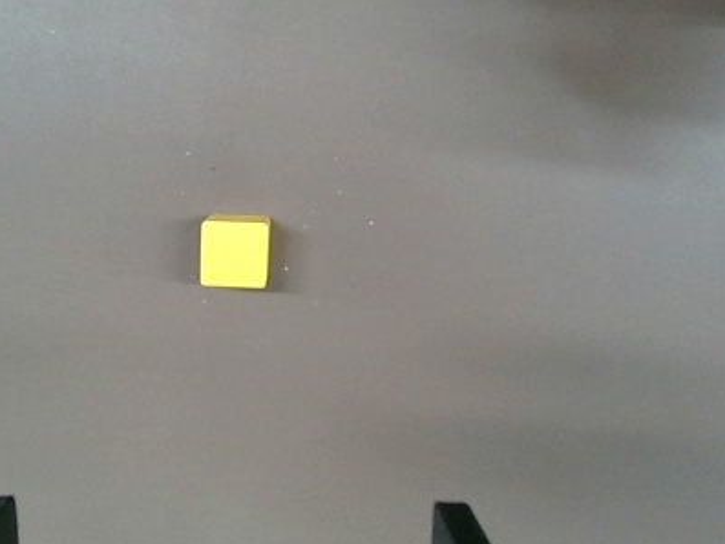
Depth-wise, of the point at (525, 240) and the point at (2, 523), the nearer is the point at (2, 523).
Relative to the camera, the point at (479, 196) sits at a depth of 571 mm.
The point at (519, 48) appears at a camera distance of 551 mm.
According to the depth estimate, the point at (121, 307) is 567 mm from the camera.
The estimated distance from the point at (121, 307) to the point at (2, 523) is 450 mm.
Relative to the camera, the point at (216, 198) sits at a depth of 556 mm.
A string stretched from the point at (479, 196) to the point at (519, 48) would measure 116 mm.
